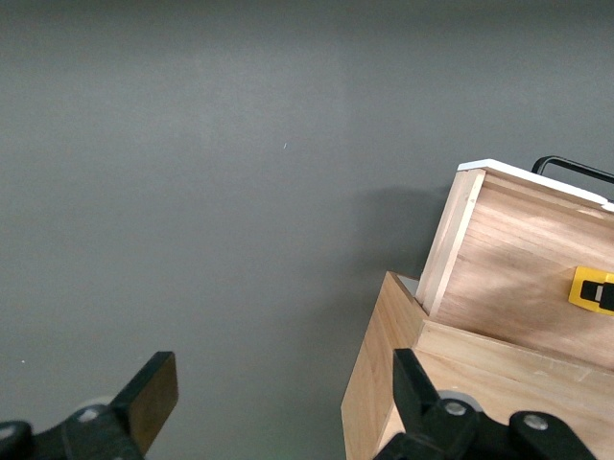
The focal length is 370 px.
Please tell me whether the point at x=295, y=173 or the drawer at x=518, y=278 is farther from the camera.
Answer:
the point at x=295, y=173
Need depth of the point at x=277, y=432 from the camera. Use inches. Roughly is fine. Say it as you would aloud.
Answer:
twenty-six inches
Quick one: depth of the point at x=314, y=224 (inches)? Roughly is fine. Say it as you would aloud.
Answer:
twenty-three inches
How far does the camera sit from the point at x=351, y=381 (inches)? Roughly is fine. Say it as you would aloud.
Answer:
twenty-five inches
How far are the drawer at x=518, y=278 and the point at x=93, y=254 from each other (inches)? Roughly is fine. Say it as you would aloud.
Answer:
twenty-five inches
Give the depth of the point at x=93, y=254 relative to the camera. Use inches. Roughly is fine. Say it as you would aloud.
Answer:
twenty-four inches
